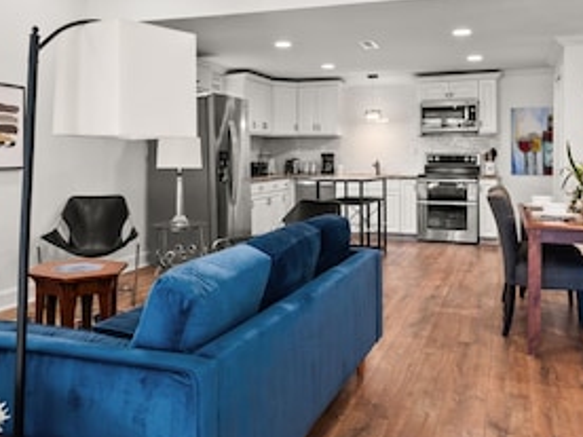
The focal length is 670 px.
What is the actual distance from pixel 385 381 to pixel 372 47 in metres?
4.21

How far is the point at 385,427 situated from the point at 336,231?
2.83ft

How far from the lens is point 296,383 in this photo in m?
2.35

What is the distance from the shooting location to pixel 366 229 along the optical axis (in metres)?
8.49

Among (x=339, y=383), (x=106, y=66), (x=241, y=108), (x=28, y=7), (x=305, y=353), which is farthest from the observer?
(x=241, y=108)

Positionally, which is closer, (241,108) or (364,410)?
(364,410)

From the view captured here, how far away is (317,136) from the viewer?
9.74 metres

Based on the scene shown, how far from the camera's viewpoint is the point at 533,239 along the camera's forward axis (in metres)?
3.91

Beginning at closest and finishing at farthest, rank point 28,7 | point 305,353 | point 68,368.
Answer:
1. point 68,368
2. point 305,353
3. point 28,7

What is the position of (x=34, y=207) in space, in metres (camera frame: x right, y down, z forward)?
(-1.85, -0.09, 4.82)

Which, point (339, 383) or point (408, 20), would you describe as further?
point (408, 20)

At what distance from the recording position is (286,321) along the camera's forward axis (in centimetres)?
223

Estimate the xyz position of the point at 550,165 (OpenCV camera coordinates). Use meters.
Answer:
(3.27, -0.70, 8.59)

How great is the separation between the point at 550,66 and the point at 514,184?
1.57 meters

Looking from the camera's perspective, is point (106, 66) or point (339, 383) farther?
point (339, 383)

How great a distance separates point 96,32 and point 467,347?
3236 millimetres

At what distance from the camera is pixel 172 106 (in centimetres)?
158

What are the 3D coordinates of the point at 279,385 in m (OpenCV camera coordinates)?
(-0.04, 0.52, 2.19)

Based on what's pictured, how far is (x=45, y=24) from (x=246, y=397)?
3.99m

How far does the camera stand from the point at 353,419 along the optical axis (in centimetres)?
301

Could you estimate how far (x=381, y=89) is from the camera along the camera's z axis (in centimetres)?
968

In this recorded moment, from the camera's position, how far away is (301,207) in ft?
22.6

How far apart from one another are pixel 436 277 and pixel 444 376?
277 cm
